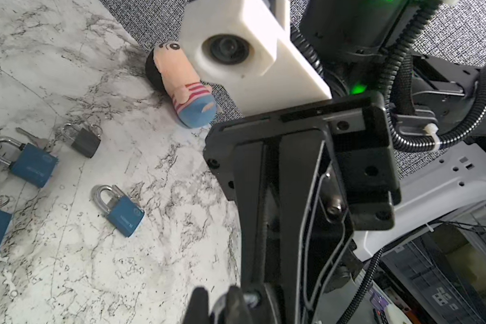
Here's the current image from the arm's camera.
[request] sideways move needed to align with the small blue padlock at 125,214, in mm? No need to be exact. Digits only. Use signs: + is right.
[reply] -99
[request] Tell me if the small grey padlock at 84,139 is further right than the fingers.
[reply] no
[request] What's the sideways correction so the jaws line up with the medium blue padlock at 33,167, in mm? No need to be exact. Digits only. Use signs: + is right.
[reply] -180
